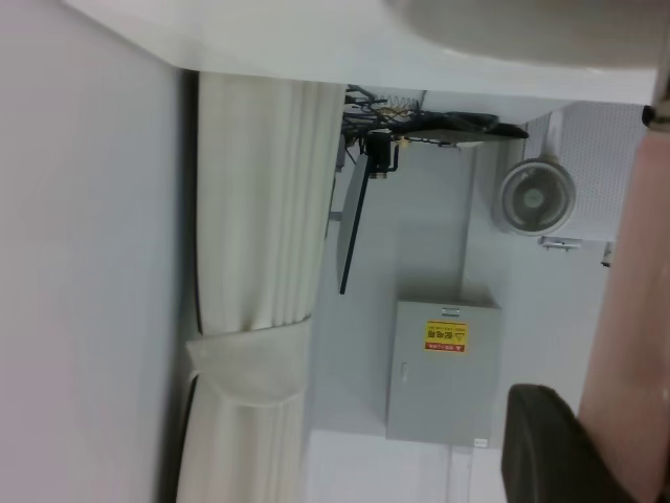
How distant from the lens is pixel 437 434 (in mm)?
3079

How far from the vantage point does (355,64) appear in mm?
599

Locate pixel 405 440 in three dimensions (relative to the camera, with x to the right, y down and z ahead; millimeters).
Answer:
(369, 892, 3099)

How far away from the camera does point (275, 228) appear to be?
30.41 inches

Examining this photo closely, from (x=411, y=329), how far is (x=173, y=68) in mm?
2430

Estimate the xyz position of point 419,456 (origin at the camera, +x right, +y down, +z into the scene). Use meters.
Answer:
(0.437, 0.973, 3.118)

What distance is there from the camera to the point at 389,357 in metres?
3.076

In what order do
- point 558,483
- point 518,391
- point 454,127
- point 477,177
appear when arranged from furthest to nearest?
point 477,177
point 454,127
point 518,391
point 558,483

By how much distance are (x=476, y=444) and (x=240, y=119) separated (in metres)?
2.680

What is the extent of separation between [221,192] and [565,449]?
0.687 meters

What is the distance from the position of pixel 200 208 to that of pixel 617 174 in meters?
2.355

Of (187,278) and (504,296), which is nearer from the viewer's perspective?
(187,278)

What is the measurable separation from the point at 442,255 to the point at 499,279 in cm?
28.9

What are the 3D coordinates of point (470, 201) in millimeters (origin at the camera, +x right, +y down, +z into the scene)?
(655, -256, 2963)

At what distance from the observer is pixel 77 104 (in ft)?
1.741

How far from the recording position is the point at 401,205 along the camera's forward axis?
117.79 inches

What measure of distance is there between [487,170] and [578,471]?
2956 mm

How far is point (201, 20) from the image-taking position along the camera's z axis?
48.2 centimetres

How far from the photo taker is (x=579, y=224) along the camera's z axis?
2.713 metres

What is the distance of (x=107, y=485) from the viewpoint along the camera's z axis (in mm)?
659

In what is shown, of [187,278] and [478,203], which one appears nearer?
[187,278]

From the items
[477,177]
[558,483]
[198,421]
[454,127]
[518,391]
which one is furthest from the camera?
[477,177]
